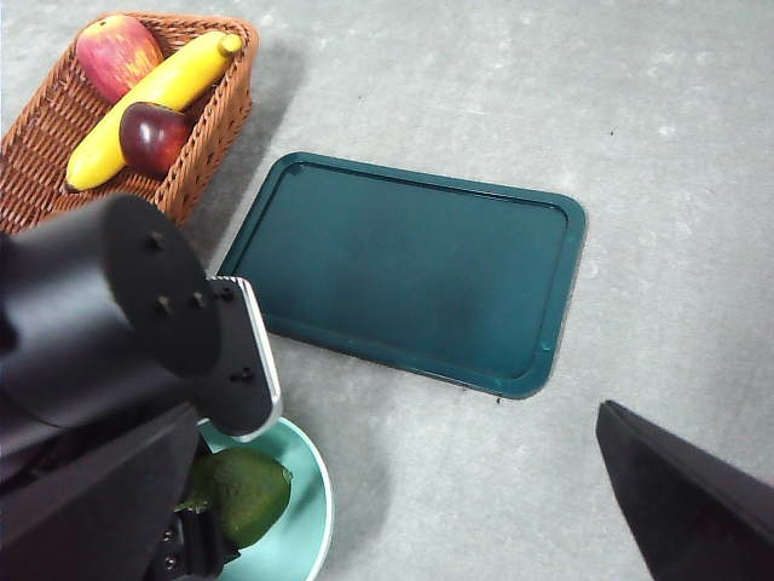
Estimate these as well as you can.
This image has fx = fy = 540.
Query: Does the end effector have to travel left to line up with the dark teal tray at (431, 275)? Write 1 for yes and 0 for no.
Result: 0
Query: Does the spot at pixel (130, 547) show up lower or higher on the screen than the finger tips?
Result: lower
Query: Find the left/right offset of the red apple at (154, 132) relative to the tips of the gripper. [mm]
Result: 194 millimeters to the left
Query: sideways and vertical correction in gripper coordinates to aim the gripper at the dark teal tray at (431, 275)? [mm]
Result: 26 millimeters to the right, 67 millimeters down
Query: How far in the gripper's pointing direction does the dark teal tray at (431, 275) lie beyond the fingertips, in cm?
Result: about 28.3 centimeters
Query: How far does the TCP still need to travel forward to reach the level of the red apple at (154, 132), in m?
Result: about 0.350 meters
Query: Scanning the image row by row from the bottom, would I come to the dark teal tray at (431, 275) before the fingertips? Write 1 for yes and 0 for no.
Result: 0
